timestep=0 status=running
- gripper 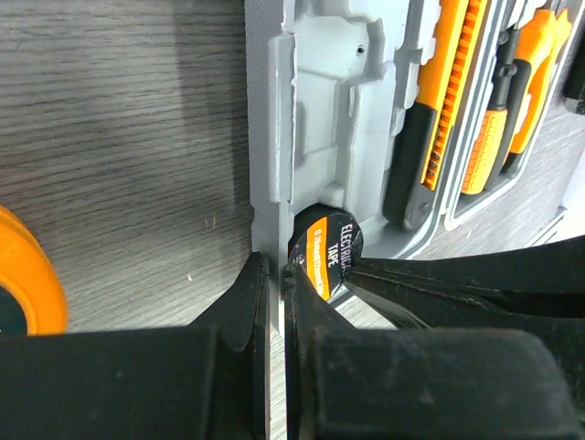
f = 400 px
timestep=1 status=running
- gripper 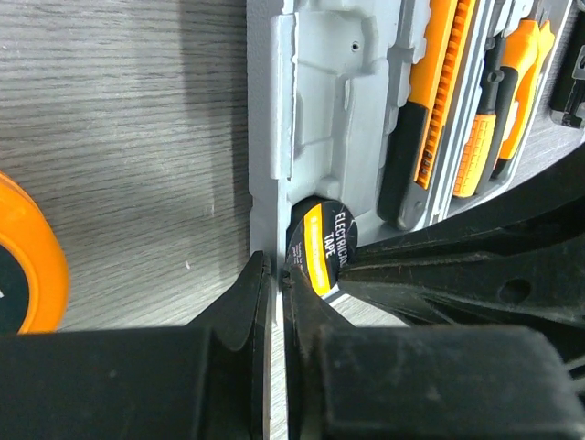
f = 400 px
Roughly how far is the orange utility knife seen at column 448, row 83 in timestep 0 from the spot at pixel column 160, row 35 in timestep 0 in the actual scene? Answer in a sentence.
The vector from the orange utility knife seen at column 448, row 83 in timestep 0 to the spot at pixel column 160, row 35 in timestep 0 has a length of 123mm.
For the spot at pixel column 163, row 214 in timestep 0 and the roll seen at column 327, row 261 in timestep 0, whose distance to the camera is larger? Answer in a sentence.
Of the spot at pixel column 163, row 214 in timestep 0 and the roll seen at column 327, row 261 in timestep 0, the one farther from the camera is the roll seen at column 327, row 261 in timestep 0.
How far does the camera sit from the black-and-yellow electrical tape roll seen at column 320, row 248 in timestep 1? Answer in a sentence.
Measured from the camera, the black-and-yellow electrical tape roll seen at column 320, row 248 in timestep 1 is 165mm away.
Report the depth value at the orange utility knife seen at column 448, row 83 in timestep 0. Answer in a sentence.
The range from the camera to the orange utility knife seen at column 448, row 83 in timestep 0 is 171mm.
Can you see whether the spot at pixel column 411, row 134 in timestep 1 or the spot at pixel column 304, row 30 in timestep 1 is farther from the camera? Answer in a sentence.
Of the spot at pixel column 411, row 134 in timestep 1 and the spot at pixel column 304, row 30 in timestep 1, the one farther from the camera is the spot at pixel column 411, row 134 in timestep 1.
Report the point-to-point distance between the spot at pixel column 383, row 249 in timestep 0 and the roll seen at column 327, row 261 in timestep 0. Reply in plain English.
Straight-line distance, the spot at pixel column 383, row 249 in timestep 0 to the roll seen at column 327, row 261 in timestep 0: 49mm.
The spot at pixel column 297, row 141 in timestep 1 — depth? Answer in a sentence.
Measured from the camera, the spot at pixel column 297, row 141 in timestep 1 is 148mm away.
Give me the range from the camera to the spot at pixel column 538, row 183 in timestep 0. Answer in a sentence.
Judging by eye, the spot at pixel column 538, row 183 in timestep 0 is 455mm from the camera.
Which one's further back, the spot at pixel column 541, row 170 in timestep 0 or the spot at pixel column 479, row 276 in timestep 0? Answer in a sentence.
Between the spot at pixel column 541, row 170 in timestep 0 and the spot at pixel column 479, row 276 in timestep 0, the more distant from the lens is the spot at pixel column 541, row 170 in timestep 0.
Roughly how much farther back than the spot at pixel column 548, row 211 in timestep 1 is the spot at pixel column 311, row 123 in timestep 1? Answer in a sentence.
With the spot at pixel column 548, row 211 in timestep 1 set to zero depth, the spot at pixel column 311, row 123 in timestep 1 sits at 29mm.
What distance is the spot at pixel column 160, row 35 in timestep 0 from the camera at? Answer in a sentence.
The z-distance from the camera to the spot at pixel column 160, row 35 in timestep 0 is 103mm.
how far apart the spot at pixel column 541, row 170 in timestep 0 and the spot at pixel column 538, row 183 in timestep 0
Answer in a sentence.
distance from the spot at pixel column 541, row 170 in timestep 0 to the spot at pixel column 538, row 183 in timestep 0 is roughly 20mm
